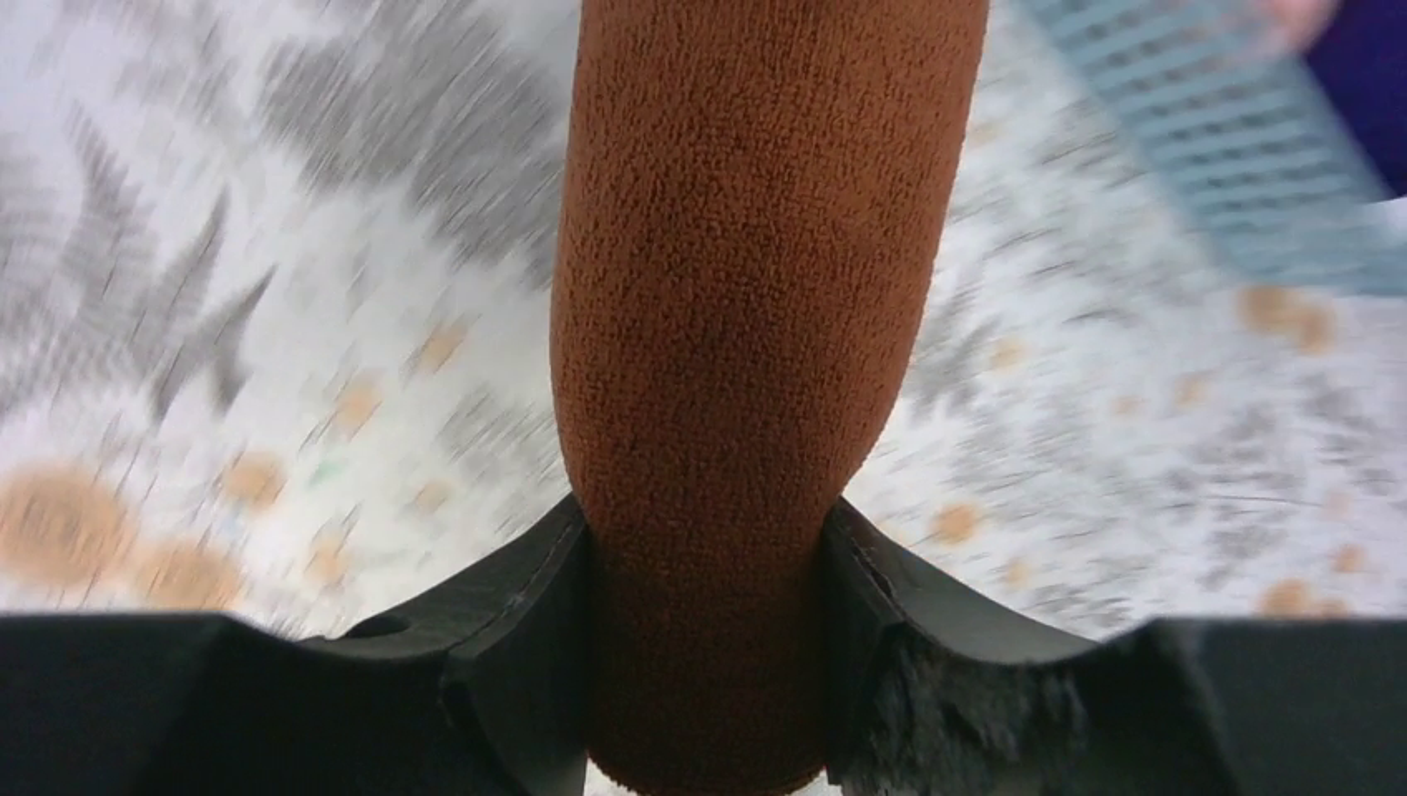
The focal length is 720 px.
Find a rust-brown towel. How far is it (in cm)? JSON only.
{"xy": [769, 111], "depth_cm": 10.1}
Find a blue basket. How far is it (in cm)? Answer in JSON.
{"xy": [1228, 123], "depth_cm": 27.8}
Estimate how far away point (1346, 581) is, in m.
0.42
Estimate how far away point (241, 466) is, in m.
0.24
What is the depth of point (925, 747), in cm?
6.6
